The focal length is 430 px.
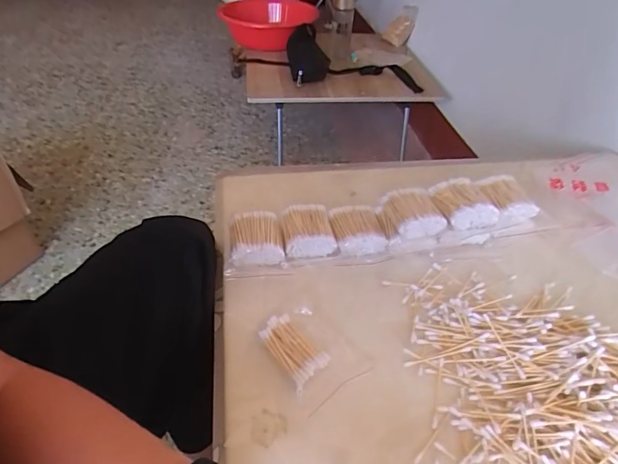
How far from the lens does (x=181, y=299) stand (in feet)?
1.58

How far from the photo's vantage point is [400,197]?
1.812ft

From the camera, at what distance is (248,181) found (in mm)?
653

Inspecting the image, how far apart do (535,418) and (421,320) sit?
0.13 metres

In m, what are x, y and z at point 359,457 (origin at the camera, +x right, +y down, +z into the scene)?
(0.041, 0.185, 0.355)

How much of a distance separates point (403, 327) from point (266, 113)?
138.1 centimetres

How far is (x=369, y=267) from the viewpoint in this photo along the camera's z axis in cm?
51.4

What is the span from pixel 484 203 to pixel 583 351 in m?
0.20

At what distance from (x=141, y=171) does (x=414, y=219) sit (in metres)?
1.11

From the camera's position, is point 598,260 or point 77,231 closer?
point 598,260

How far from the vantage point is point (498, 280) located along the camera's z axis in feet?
1.65

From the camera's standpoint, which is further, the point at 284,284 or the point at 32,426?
the point at 284,284

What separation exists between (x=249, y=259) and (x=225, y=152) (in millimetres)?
1074

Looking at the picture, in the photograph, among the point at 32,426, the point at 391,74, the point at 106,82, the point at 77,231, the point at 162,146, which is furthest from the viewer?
the point at 106,82

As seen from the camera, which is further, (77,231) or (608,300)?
(77,231)

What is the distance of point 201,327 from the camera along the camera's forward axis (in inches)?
19.04

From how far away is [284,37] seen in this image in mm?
1499

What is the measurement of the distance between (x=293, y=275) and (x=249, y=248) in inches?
2.32

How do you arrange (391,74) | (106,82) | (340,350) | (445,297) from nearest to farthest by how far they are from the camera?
(340,350)
(445,297)
(391,74)
(106,82)

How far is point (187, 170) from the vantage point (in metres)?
1.41

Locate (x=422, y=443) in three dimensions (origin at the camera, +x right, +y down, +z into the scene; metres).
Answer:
(0.096, 0.179, 0.366)

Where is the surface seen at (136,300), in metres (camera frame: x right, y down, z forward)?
(-0.191, 0.076, 0.480)

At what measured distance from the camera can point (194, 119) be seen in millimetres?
1705
